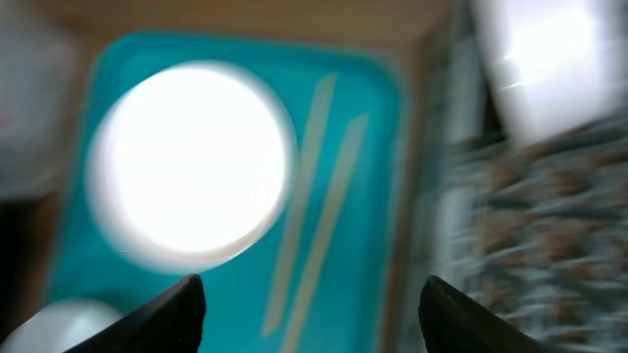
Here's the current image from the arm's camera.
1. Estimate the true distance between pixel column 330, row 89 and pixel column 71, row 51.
28.2 cm
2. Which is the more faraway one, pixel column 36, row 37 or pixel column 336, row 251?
pixel column 36, row 37
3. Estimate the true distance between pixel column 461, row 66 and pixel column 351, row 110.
10.0 cm
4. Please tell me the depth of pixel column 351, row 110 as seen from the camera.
29.8 cm
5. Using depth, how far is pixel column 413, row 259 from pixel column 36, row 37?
44.5 cm
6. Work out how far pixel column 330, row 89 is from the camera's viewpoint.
30.2 cm
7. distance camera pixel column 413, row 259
26.5 cm
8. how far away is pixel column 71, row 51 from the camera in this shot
33.8 cm
